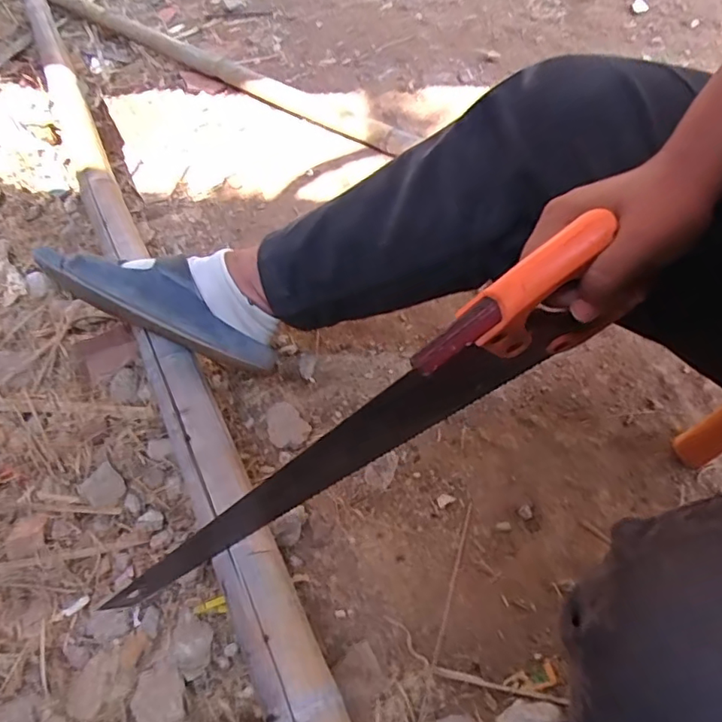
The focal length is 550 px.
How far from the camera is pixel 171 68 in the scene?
127.8 cm

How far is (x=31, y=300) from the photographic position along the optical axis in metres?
0.838

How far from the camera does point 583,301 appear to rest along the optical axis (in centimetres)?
33.4

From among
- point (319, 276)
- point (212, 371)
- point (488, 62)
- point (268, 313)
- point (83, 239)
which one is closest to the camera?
point (319, 276)

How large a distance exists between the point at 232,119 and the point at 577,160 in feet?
3.011

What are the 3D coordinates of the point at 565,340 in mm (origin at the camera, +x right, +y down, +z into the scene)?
(150, -15, 400)

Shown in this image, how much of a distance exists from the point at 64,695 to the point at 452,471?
0.465m

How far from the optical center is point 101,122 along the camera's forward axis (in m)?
1.247

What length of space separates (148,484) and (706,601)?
2.008ft

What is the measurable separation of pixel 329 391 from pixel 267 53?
3.317 feet

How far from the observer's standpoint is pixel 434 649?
1.808 feet

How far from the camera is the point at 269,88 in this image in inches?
45.44

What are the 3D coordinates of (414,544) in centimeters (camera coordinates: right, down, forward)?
(6.0, 20.6, 61.7)

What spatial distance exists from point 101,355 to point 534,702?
2.134ft

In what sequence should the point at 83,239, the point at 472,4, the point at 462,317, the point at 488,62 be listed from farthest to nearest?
1. the point at 472,4
2. the point at 488,62
3. the point at 83,239
4. the point at 462,317

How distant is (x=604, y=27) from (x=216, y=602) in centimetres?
145.9

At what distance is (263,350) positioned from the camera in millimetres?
607

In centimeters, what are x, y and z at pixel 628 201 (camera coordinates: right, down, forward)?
(15.7, -9.3, 32.1)

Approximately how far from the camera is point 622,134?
417mm

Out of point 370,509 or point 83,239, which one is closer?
point 370,509

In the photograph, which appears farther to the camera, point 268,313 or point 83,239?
point 83,239

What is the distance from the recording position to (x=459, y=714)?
510 mm
